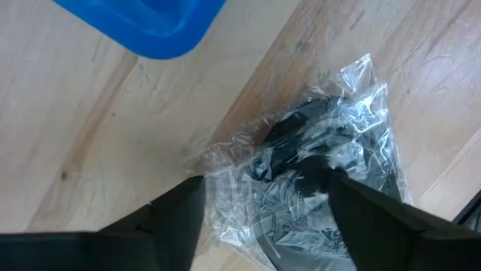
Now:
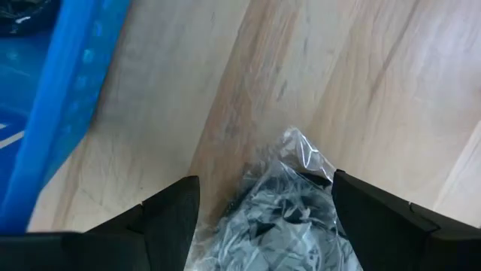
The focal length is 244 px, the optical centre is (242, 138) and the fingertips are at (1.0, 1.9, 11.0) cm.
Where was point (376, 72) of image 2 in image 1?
[440, 27]
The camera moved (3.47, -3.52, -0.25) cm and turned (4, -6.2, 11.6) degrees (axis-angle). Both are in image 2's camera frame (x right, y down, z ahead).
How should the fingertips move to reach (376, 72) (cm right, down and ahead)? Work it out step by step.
Same point in image 1: (440, 27)
Lens distortion: small
With the camera's turn undone = (440, 27) rotated by (-4, 6.2, -11.6) degrees = (452, -4)
Disparity in x = 452 - 376 = 76 px
Pixels from centre = 452 - 242 = 210 px
Depth = (focal length · move right - pixels from centre · move ahead) / disparity = (244 · 3.47 - 210 · (-0.25)) / 76 = (846.68 - (-52.5)) / 76 = 899.18 / 76 = 11.8 cm
Right of the camera = (x - centre x) · depth / focal length = (376 - 242) · 11.8 / 244 = 6.5 cm
Down from the camera = (y - centre y) · depth / focal length = (72 - 138) · 11.8 / 244 = -3.2 cm
From the fingertips = (right, down, depth) - fingertips = (6.5, -3.2, 11.8) - (1.0, 1.9, 11.0) = (5.5, -5.1, 0.8) cm
Is that point where the fingertips would close? no
